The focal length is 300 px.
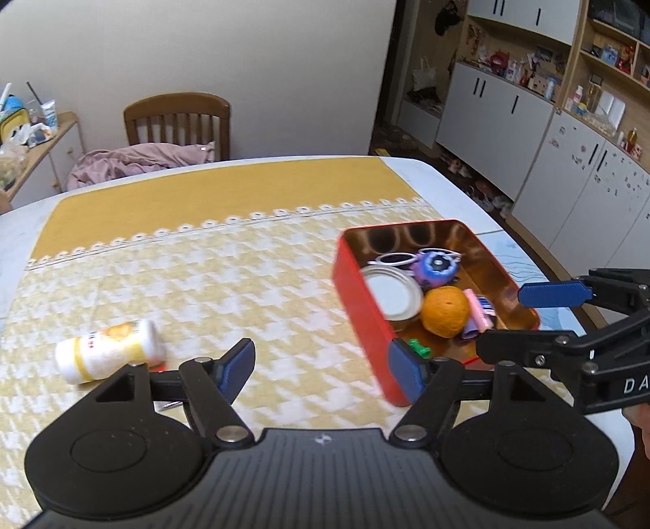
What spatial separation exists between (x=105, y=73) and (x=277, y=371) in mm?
1177

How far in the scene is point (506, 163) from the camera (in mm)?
1809

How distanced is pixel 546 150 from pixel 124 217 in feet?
7.16

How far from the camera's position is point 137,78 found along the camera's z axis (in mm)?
786

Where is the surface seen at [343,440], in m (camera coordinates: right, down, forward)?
(0.004, 0.035, 0.057)

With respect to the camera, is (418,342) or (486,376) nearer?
(486,376)

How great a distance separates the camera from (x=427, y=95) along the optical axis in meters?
2.55

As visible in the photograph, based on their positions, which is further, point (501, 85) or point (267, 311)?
point (501, 85)

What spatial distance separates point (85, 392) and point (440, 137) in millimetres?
2835

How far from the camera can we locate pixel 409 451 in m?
0.05

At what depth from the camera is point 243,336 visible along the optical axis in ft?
0.96

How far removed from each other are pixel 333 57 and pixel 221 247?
1067 mm

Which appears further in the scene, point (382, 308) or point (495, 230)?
point (495, 230)

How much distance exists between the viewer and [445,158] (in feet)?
8.11

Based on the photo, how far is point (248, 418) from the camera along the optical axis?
23.6 centimetres

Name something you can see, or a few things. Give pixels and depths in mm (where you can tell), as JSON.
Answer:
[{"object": "pink tube", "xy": [477, 315], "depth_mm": 301}, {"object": "jar lid", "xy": [392, 291], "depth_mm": 319}, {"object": "purple round toy", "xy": [435, 269], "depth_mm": 317}, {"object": "red tin", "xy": [362, 309], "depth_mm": 283}, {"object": "green chess pawn", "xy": [419, 350]}]

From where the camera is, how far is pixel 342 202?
1.566ft

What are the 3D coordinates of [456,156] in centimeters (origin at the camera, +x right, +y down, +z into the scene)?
(118.3, -102.4, 237.3)
